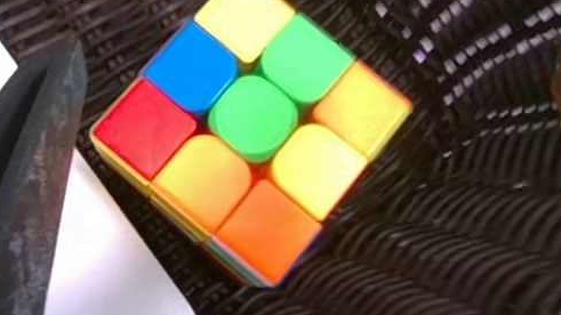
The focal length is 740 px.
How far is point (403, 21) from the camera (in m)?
0.238
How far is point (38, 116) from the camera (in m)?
0.100
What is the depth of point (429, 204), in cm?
21.8
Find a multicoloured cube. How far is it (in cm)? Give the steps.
Position in the image: (253, 121)
Edge pixels: (173, 219), (328, 36)
Span in pixels = √((328 − 173)² + (219 − 36)²) = 240 px
Actual span ≈ 5.8 cm
Depth = focal length × actual span ÷ span in pixels = 740 × 5.8 ÷ 240 = 17.9 cm
